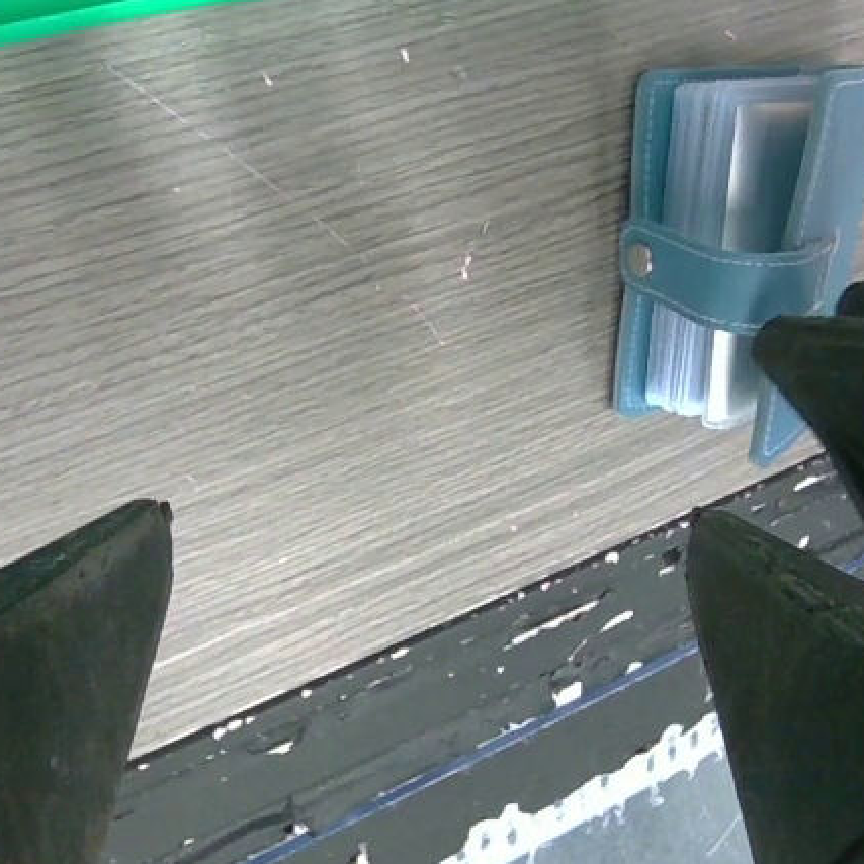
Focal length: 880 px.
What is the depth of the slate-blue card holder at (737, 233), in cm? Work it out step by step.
Actual span ≈ 10.0 cm
Edges: (722, 429), (762, 69)
Span in the image = sqrt((762 - 722)^2 + (429 - 69)^2) = 362 px
Depth = focal length * actual span / span in the image = 880 * 10.0 / 362 = 24.3 cm
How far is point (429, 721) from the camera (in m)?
0.303
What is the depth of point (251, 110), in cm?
20.2
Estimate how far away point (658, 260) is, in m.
0.241
